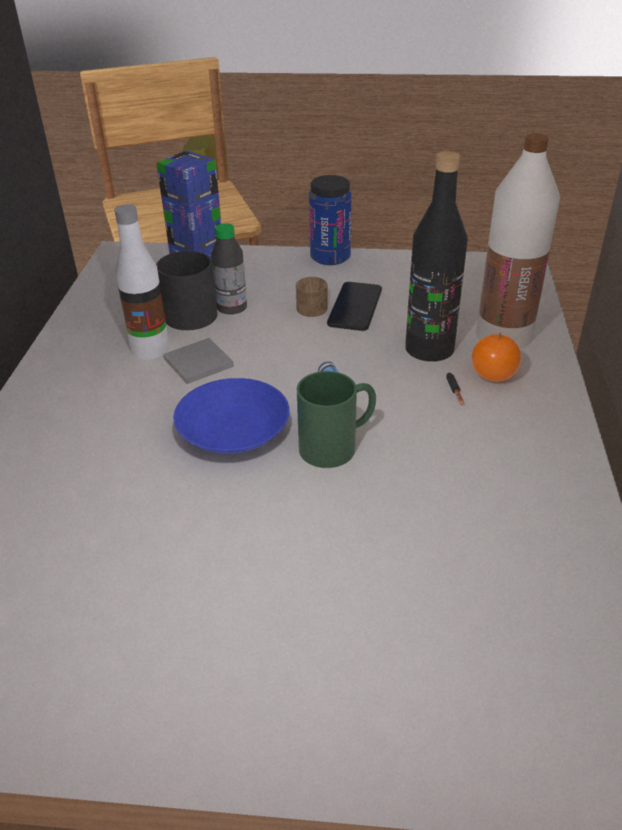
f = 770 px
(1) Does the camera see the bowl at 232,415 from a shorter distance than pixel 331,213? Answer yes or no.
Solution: yes
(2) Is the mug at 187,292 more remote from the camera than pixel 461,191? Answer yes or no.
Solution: no
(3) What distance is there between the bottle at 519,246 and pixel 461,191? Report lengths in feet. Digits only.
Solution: 9
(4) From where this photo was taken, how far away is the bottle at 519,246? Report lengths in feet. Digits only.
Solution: 4
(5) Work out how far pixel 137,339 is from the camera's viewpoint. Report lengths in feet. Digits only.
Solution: 4
